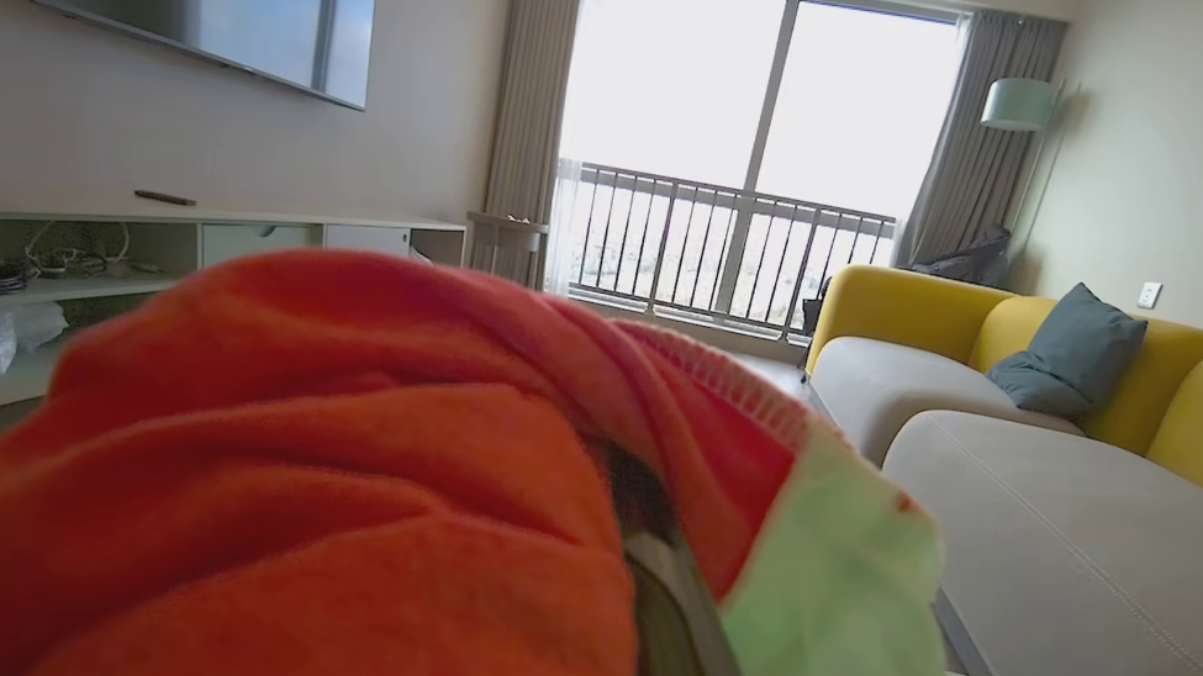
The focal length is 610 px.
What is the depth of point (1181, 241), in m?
1.849
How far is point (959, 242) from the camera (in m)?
3.132
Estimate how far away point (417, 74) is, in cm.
271.9
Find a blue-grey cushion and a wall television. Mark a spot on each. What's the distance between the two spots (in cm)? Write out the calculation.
Blue-grey cushion: at (1069, 366), depth: about 154.6 cm
Wall television: at (206, 1), depth: about 159.2 cm
Difference in the image plane: about 245.4 cm
Depth difference = 159.2 - 154.6 = 4.6 cm
Straight-line distance = sqrt(difference in the image plane^2 + depth difference^2) = sqrt(245.4^2 + 4.6^2) = 245.4 cm
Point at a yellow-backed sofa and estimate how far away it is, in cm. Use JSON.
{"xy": [897, 297], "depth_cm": 250.1}
